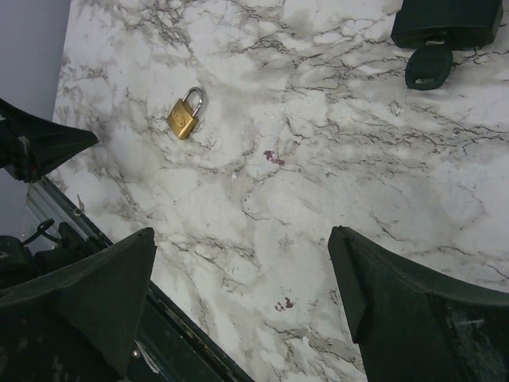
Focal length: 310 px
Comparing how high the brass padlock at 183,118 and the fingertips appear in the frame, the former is higher.
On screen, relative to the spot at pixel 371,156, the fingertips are lower.
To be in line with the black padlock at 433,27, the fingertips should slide 112 mm right.
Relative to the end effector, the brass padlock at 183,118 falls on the left.
